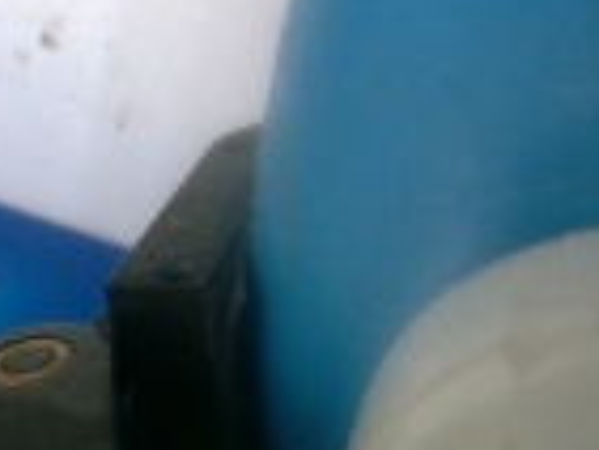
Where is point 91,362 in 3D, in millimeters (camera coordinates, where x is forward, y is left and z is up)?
(74, 15, -10)

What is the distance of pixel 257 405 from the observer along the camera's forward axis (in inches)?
3.28

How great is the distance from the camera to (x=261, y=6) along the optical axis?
35.4cm

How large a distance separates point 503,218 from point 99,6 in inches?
12.93

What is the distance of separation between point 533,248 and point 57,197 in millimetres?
365

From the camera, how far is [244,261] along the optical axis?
0.272ft

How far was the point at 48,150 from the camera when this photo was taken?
39.9 cm

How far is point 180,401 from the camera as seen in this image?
0.258ft

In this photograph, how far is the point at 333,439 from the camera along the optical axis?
0.245 ft

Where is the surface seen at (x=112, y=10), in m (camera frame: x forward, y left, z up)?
(0.369, 0.071, 0.084)

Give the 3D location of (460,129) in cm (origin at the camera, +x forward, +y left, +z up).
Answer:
(6.7, -1.2, 0.7)

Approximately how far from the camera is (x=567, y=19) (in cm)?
6.6

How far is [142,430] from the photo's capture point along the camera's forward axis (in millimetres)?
80

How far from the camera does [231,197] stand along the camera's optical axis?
90 mm

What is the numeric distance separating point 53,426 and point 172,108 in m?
0.318

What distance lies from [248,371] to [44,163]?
336 millimetres

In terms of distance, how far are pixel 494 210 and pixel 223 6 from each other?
307mm
